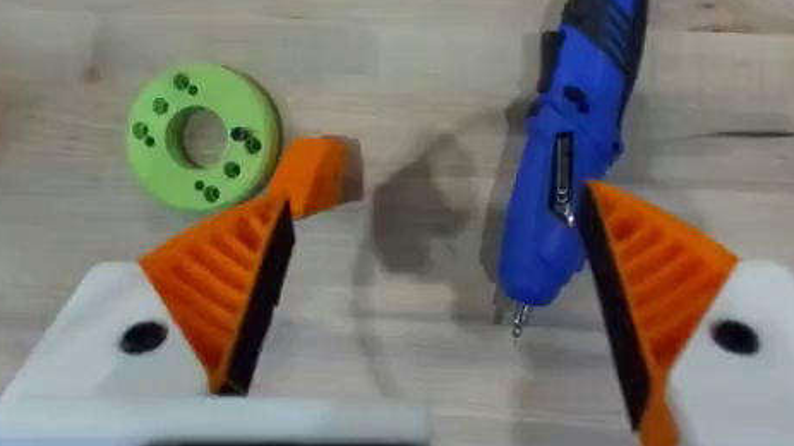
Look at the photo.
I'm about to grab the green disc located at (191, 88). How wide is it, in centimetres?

9.0

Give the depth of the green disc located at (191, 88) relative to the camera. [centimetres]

37.2

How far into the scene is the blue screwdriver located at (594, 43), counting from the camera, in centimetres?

33.4

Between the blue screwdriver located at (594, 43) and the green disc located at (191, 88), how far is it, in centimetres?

23.3

